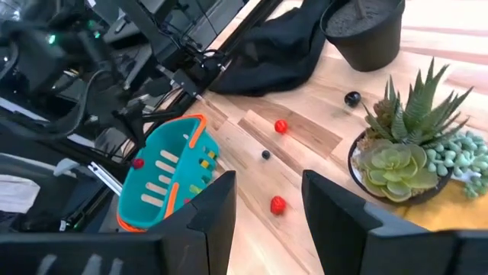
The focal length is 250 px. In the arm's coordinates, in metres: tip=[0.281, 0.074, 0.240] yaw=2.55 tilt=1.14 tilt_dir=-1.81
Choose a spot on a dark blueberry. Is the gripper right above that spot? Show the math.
Dark blueberry: at (353, 96)
Spot straight below the gripper: (393, 269)
Gap right in the picture: about 0.023 m (measured parallel to the ground, though from here the point appears left of the landing spot)
Gap up in the picture: about 0.242 m
Picture right, in the arm's axes = (cos(yaw), sin(yaw)) = (cos(2.55), sin(2.55)) = (-0.830, 0.558)
Picture up, in the arm's axes = (-sin(yaw), cos(yaw)) = (-0.558, -0.830)
Move = gap right * picture right + gap up * picture up = 0.023 * (-0.830, 0.558) + 0.242 * (-0.558, -0.830) = (-0.154, -0.188) m
New position = tip + move = (0.281, 0.074) + (-0.154, -0.188) = (0.127, -0.114) m
Length of the move = sqrt((-0.154)^2 + (-0.188)^2) = 0.243 m
Lined up (within 0.02 m)? 0.243 >= 0.02, so no
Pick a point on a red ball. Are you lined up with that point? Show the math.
Red ball: at (280, 125)
Spot straight below the gripper: (393, 269)
Gap right in the picture: about -0.108 m
Gap up in the picture: about 0.244 m
Picture right, in the arm's axes = (cos(yaw), sin(yaw)) = (cos(2.55), sin(2.55)) = (-0.830, 0.558)
Picture up, in the arm's axes = (-sin(yaw), cos(yaw)) = (-0.558, -0.830)
Move = gap right * picture right + gap up * picture up = -0.108 * (-0.830, 0.558) + 0.244 * (-0.558, -0.830) = (-0.047, -0.263) m
New position = tip + move = (0.281, 0.074) + (-0.047, -0.263) = (0.234, -0.189) m
Length of the move = sqrt((-0.047)^2 + (-0.263)^2) = 0.267 m
Lined up (within 0.02 m)? 0.267 >= 0.02, so no
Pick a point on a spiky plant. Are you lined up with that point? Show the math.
Spiky plant: at (417, 125)
Spot straight below the gripper: (393, 269)
Gap right in the picture: about 0.075 m
Gap up in the picture: about 0.104 m
Picture right, in the arm's axes = (cos(yaw), sin(yaw)) = (cos(2.55), sin(2.55)) = (-0.830, 0.558)
Picture up, in the arm's axes = (-sin(yaw), cos(yaw)) = (-0.558, -0.830)
Move = gap right * picture right + gap up * picture up = 0.075 * (-0.830, 0.558) + 0.104 * (-0.558, -0.830) = (-0.120, -0.044) m
New position = tip + move = (0.281, 0.074) + (-0.120, -0.044) = (0.161, 0.030) m
Length of the move = sqrt((-0.120)^2 + (-0.044)^2) = 0.128 m
Lined up (within 0.02 m)? 0.128 >= 0.02, so no
